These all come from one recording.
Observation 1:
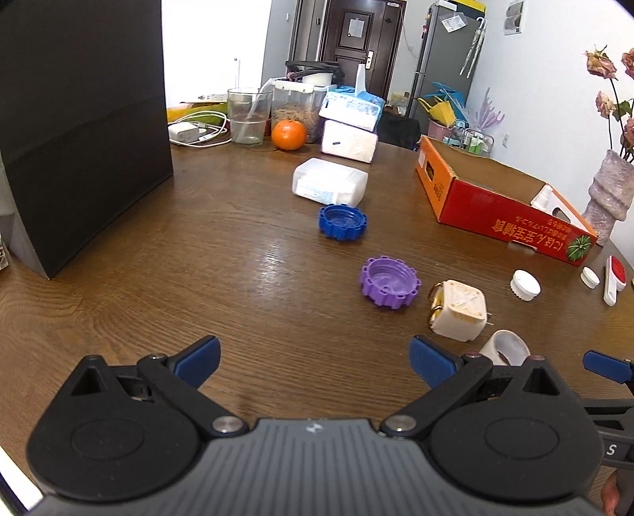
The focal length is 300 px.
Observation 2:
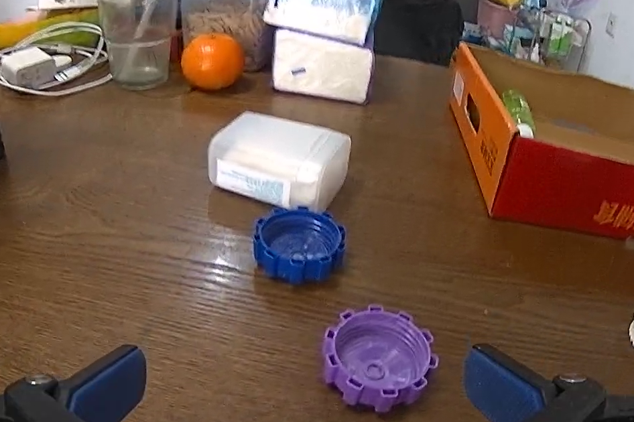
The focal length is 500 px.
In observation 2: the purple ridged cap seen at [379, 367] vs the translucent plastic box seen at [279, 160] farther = translucent plastic box
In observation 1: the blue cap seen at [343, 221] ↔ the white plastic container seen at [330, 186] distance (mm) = 54
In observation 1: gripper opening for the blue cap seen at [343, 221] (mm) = 54
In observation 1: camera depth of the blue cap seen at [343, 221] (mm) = 336
